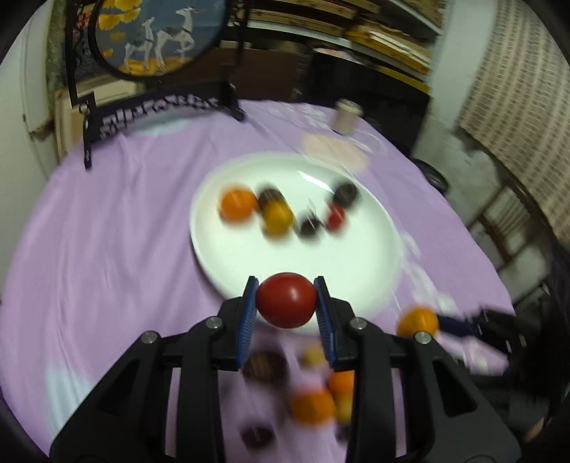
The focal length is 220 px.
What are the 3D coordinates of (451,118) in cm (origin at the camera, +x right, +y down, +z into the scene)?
(119.3, -77.0, 108.5)

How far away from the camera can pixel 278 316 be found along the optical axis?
3.92 inches

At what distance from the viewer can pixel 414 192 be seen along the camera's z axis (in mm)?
410

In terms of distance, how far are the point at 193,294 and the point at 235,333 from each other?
0.461 feet

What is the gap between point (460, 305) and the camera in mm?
237

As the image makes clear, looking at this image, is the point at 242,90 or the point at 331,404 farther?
the point at 242,90

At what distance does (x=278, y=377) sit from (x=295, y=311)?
99mm

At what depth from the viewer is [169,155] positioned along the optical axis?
13.49 inches

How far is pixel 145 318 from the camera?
0.163 metres

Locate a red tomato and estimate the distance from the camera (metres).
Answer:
(286, 300), 0.099 metres

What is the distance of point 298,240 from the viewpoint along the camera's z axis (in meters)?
0.264

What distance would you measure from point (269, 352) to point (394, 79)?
4.969 feet

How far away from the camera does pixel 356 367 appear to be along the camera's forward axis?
60 mm

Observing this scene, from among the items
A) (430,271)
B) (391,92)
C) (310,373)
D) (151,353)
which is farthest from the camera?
(391,92)

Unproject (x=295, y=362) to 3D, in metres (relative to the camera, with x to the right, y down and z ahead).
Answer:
(0.010, 0.125, 0.174)

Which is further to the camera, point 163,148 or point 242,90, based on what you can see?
point 242,90

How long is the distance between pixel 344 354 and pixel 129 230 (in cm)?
26.6

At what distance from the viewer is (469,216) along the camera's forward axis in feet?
3.689
